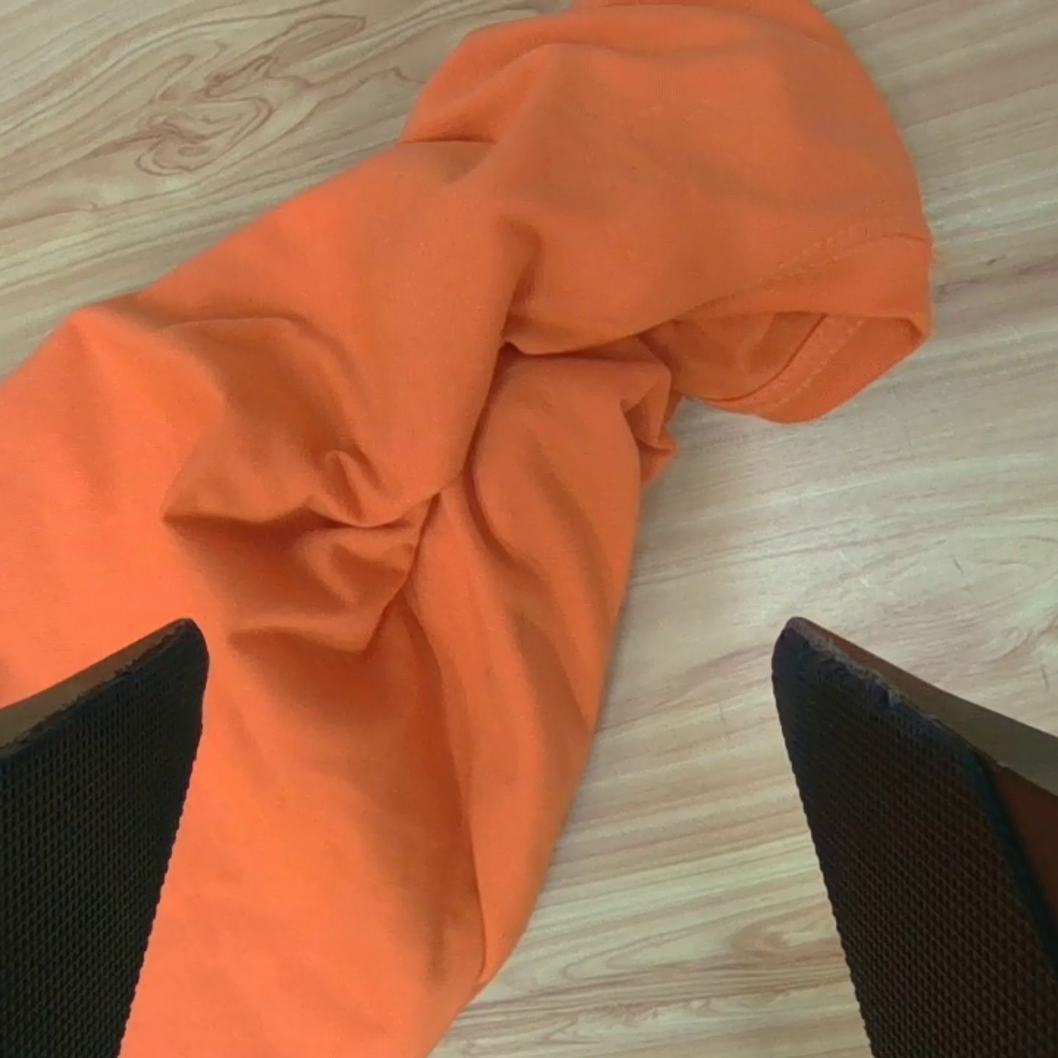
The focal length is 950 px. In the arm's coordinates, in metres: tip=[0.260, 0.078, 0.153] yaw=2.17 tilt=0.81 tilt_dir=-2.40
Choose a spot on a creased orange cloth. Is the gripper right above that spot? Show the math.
Creased orange cloth: pixel (318, 450)
Where the gripper would land: (564, 552)
Error right in the picture ≈ -0.069 m
Error up in the picture ≈ 0.029 m
Picture right, in the arm's axes = (cos(yaw), sin(yaw)) = (cos(2.17), sin(2.17)) = (-0.564, 0.826)
Picture up, in the arm's axes = (-sin(yaw), cos(yaw)) = (-0.826, -0.564)
Move = error right × picture right + error up × picture up = -0.069 × (-0.564, 0.826) + 0.029 × (-0.826, -0.564) = (0.015, -0.073) m
Goal = tip + move = (0.260, 0.078) + (0.015, -0.073) = (0.275, 0.005) m
Length of the move = √(0.015² + (-0.073)²) = 0.075 m
Lined up (within 0.02 m)? 0.075 ≥ 0.02, so no
